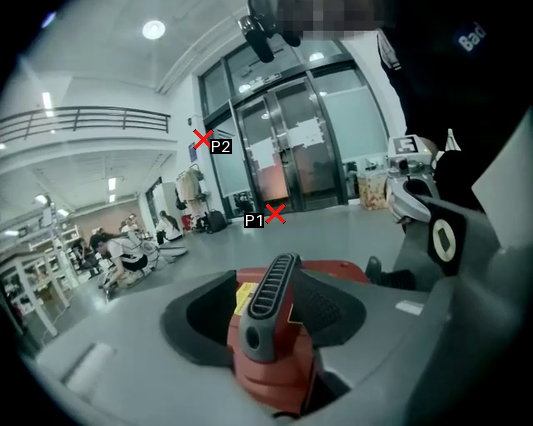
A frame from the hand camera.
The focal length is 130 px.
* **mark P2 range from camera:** 8 ft
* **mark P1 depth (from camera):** 8 ft
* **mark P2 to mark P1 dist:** 8 ft
